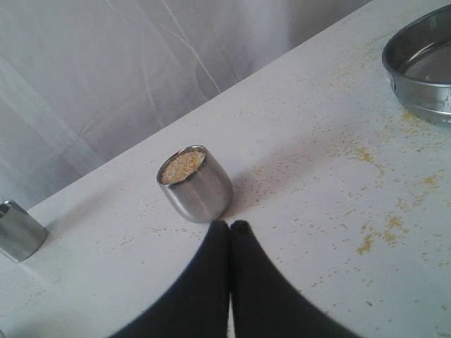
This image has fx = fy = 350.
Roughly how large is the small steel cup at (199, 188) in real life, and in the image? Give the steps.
Physical size ≈ 9.3 cm
Endpoints: (172, 156), (221, 215)
Size in pixels = √((221 - 172)² + (215 - 156)²) = 77 px
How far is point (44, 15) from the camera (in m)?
0.681
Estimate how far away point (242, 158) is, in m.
0.489
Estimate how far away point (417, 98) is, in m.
0.347
